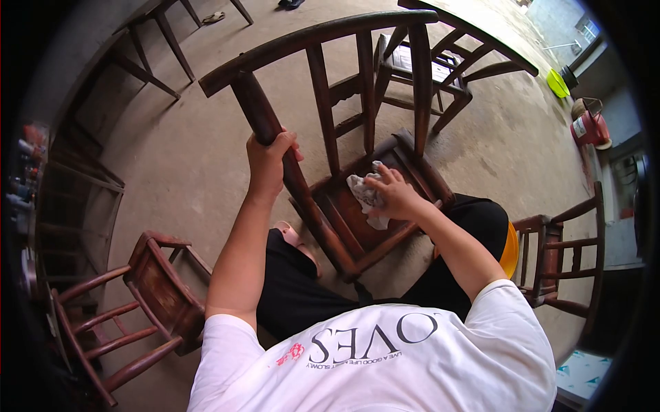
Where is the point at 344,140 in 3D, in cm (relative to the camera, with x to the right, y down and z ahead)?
(6.8, -28.1, 85.0)

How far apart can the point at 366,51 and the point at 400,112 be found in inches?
27.05

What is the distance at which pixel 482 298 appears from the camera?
0.231m

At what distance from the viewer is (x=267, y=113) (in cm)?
25.2

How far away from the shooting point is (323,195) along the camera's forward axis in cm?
51.9

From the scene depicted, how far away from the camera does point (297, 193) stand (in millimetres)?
371

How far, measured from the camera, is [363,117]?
40.5cm

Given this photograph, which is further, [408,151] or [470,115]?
[470,115]

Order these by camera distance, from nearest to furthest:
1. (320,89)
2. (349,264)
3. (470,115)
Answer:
1. (320,89)
2. (349,264)
3. (470,115)

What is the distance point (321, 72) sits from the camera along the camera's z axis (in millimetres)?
266

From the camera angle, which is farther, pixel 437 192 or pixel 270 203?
pixel 437 192

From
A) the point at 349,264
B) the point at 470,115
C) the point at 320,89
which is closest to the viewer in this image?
the point at 320,89

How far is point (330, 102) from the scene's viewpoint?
0.325 metres

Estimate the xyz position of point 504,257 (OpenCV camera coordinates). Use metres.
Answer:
(0.384, 0.107, 0.332)

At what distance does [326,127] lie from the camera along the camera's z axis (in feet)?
1.233

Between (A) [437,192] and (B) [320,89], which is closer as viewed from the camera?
(B) [320,89]

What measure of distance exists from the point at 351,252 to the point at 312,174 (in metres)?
0.453

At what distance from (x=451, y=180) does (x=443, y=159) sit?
105 millimetres

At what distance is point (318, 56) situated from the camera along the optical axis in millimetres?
243

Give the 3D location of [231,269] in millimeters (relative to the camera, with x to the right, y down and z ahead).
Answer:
(-139, 88, 271)

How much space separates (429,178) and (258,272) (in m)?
0.459

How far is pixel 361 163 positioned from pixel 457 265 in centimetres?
33.2

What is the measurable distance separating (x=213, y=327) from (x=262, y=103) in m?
0.314
